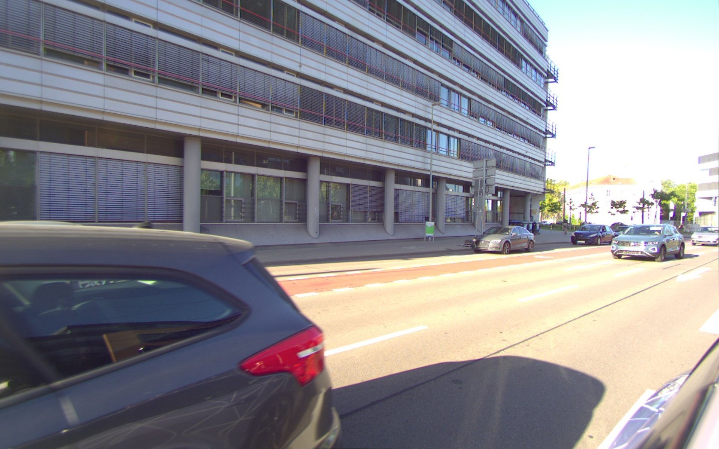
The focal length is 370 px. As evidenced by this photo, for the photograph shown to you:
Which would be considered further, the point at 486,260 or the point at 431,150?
the point at 431,150

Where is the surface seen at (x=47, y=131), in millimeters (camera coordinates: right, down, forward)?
(-9799, -2735, 11847)

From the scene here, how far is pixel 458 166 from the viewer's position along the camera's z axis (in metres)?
27.2

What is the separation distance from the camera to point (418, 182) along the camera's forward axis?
25918mm

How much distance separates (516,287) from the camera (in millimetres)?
8621

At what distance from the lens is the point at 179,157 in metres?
14.4

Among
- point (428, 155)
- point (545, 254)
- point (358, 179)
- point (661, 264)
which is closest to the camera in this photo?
point (661, 264)

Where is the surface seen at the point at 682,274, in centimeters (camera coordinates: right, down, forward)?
(960, 153, 1089)

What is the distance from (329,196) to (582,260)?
39.4 ft

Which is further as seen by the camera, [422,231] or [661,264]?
[422,231]

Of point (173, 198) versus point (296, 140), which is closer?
point (173, 198)

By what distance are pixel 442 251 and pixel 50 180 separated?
1617 cm

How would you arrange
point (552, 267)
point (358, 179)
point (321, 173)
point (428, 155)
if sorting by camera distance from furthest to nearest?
point (428, 155), point (358, 179), point (321, 173), point (552, 267)

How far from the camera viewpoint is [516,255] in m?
16.9

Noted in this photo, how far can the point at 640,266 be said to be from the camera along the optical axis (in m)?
12.8

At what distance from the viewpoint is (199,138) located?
14341mm

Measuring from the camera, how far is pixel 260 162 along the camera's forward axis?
56.0ft

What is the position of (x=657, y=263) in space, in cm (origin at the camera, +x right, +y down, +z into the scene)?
(1135, 155, 1393)

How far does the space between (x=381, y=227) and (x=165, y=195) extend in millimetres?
12216

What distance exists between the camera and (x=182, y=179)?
1453cm

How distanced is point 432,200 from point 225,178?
13532 millimetres

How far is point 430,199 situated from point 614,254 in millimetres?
10276

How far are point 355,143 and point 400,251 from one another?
611 cm
